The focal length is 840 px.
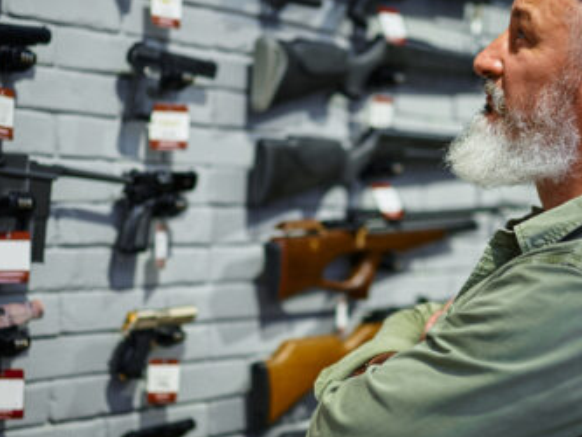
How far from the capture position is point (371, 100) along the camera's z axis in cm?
293

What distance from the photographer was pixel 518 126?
147 centimetres

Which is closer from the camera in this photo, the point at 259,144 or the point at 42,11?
the point at 42,11

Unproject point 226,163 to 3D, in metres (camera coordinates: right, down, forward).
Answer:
(-0.19, -0.16, 2.53)

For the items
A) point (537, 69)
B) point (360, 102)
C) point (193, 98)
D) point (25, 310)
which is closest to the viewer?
point (537, 69)

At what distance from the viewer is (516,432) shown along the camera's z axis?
1.14m

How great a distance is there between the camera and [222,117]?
253 cm

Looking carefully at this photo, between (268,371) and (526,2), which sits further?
(268,371)

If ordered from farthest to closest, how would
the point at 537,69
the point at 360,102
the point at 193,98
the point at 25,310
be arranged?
the point at 360,102, the point at 193,98, the point at 25,310, the point at 537,69

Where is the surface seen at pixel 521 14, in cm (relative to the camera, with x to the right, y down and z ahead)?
(41, -36, 148)

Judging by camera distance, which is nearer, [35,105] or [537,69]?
[537,69]

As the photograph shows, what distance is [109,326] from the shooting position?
89.9 inches

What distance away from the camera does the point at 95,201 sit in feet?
7.34

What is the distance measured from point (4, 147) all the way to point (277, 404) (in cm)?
108

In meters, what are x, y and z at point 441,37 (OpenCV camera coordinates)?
(0.58, -0.69, 3.22)

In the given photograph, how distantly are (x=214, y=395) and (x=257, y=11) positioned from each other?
118 cm

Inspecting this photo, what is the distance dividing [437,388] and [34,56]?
1326mm

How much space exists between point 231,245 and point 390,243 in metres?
0.59

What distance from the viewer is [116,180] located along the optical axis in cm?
218

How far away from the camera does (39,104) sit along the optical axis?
6.98 feet

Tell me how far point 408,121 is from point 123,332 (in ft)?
4.52

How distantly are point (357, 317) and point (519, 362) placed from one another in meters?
1.82

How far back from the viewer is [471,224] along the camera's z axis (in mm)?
3150
